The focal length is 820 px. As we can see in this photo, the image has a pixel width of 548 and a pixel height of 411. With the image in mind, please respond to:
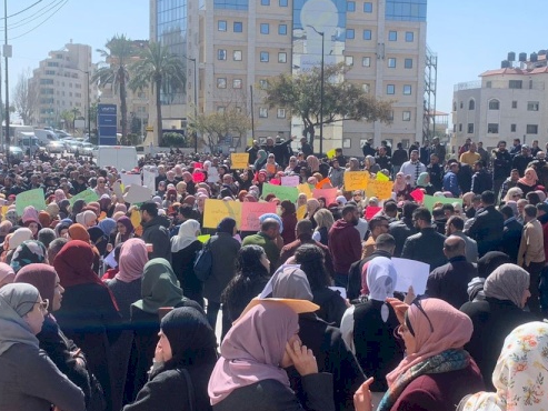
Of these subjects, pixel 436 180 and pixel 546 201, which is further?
pixel 436 180

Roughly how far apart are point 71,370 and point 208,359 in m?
0.96

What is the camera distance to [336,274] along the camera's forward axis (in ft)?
30.3

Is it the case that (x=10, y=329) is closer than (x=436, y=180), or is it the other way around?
(x=10, y=329)

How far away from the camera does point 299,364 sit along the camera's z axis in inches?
143

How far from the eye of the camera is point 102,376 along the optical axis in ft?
18.2

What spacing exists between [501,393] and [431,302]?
79 cm

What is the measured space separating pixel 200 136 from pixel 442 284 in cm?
6255

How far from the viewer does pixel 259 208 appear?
10.8 m

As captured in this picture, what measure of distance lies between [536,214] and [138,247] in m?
5.38

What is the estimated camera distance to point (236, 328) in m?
3.63

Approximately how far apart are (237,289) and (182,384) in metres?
2.42

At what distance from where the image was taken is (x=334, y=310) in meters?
6.52

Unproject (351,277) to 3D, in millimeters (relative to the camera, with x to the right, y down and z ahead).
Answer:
(756, 696, 7952)

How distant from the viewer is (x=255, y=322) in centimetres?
359

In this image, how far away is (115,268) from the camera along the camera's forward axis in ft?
28.7

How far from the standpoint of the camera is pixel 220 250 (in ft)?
28.8

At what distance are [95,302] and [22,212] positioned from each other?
6.42 metres

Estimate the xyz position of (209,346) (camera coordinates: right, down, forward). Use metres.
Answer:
(-0.30, 0.66, 3.85)

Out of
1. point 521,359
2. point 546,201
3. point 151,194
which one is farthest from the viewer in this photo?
point 151,194

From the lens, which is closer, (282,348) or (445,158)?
(282,348)

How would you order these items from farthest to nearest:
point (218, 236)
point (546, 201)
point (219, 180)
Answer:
point (219, 180) → point (546, 201) → point (218, 236)

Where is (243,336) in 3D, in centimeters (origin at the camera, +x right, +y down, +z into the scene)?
(-13, 57, 360)
